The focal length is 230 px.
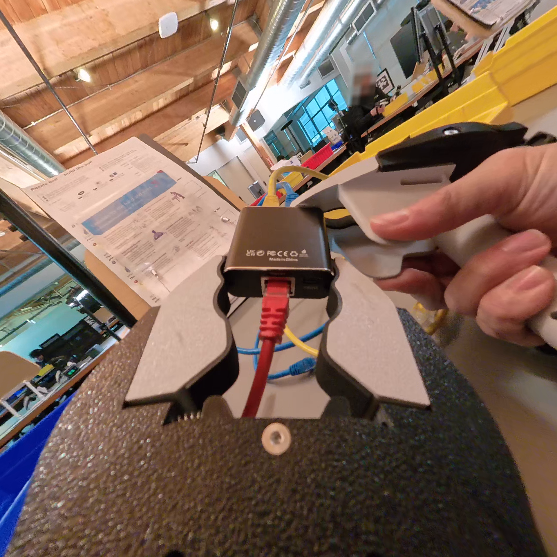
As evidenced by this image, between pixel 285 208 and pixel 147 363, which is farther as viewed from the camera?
pixel 285 208

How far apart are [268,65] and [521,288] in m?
5.759

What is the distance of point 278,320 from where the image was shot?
4.09 inches

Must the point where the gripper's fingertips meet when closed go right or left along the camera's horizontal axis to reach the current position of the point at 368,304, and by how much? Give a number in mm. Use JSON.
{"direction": "right", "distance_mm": 35}

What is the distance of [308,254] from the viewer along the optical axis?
11.5 centimetres

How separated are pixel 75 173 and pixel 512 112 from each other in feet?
2.804

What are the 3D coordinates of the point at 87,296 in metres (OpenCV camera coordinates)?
(-1.145, 0.111, 1.403)

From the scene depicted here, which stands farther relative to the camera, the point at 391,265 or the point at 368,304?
the point at 391,265

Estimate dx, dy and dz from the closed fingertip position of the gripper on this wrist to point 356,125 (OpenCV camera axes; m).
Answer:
(1.099, -2.135, 3.140)

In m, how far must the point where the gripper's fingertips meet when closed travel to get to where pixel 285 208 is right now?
0.033

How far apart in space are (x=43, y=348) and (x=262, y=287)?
3394 millimetres

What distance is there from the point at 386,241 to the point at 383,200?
0.025m

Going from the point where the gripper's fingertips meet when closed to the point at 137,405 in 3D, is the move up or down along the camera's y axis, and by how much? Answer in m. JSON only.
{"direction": "down", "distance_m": 0.043}

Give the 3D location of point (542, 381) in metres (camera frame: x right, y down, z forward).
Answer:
(0.141, 0.055, 0.125)

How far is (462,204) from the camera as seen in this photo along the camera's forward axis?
103mm

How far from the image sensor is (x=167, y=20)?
8.856ft

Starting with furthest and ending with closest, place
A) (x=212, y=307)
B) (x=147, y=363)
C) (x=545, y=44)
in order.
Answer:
1. (x=545, y=44)
2. (x=212, y=307)
3. (x=147, y=363)

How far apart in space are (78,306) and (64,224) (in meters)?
1.207

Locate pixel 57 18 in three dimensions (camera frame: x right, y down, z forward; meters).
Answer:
(-2.202, -2.586, 2.326)

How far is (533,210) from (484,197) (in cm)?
2.0

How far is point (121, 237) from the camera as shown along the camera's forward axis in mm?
489

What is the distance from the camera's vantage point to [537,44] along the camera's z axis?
0.413 meters

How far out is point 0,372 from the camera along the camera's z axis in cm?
133.6

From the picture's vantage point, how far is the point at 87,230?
48.5 centimetres

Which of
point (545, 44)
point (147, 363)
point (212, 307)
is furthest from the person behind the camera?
point (545, 44)

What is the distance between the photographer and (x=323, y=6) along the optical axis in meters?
4.838
